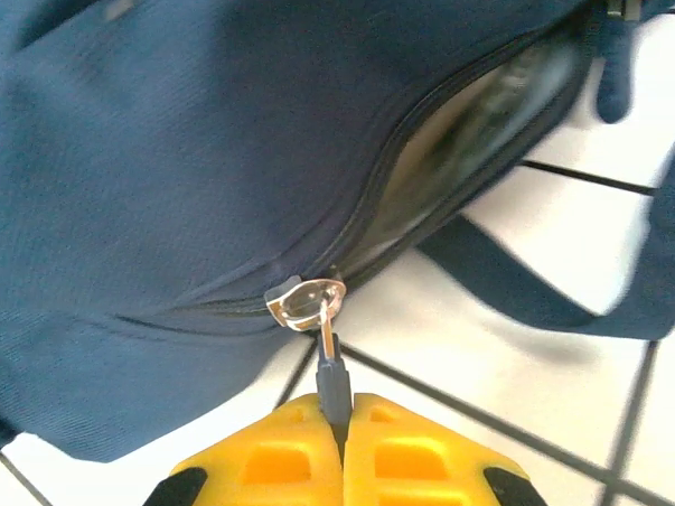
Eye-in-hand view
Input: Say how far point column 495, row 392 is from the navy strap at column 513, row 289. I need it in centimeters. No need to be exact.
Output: They're about 4 centimeters apart.
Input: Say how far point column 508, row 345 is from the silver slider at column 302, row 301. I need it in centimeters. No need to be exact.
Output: They're about 9 centimeters apart.
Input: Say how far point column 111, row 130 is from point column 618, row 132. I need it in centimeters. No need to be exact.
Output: They're about 18 centimeters apart.
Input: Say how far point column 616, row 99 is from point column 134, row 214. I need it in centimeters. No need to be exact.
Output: They're about 18 centimeters apart.
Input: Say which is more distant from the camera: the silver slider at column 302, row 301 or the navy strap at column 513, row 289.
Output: Farther: the navy strap
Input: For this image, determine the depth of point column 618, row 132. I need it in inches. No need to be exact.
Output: Close to 7 inches.
